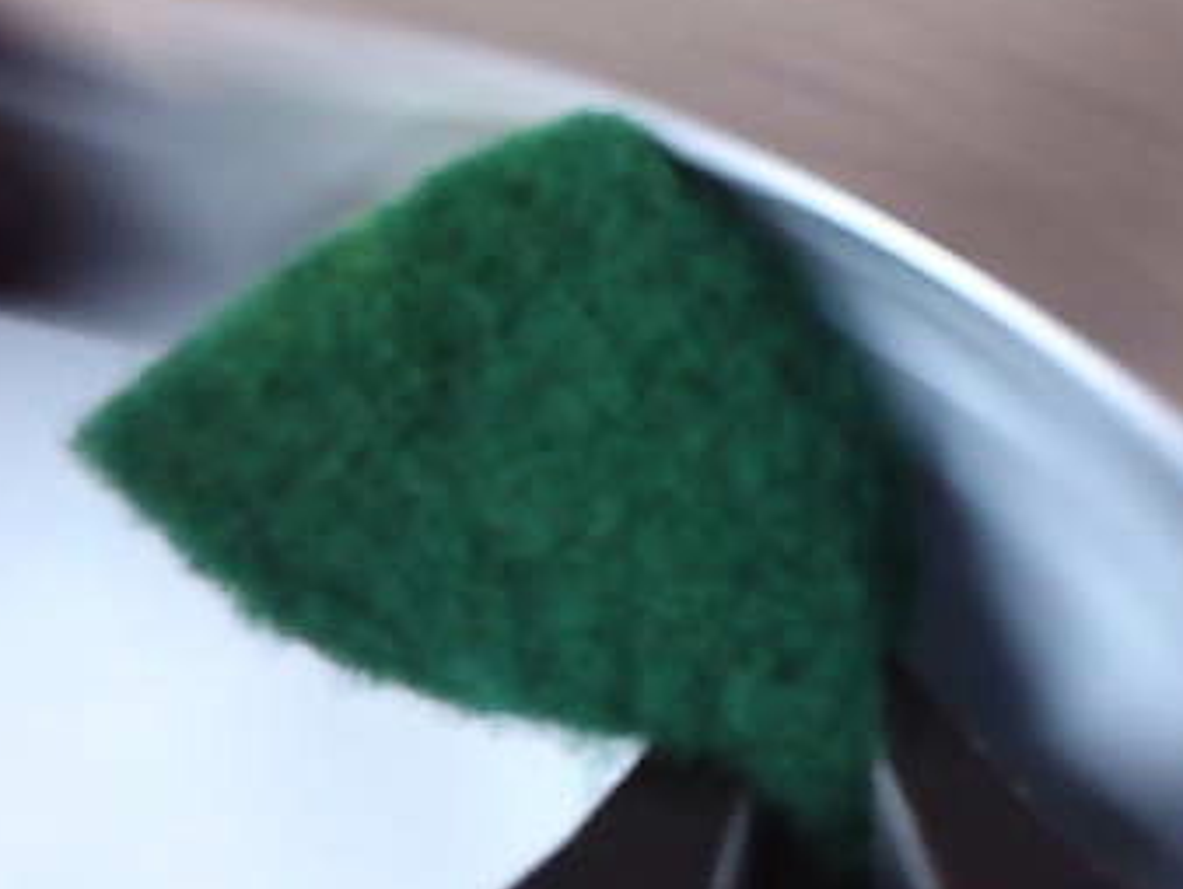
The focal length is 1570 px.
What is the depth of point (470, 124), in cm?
15.6
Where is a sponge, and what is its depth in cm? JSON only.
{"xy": [530, 446], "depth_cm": 11.8}
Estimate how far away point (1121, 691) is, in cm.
15.9
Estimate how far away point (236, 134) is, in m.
0.17
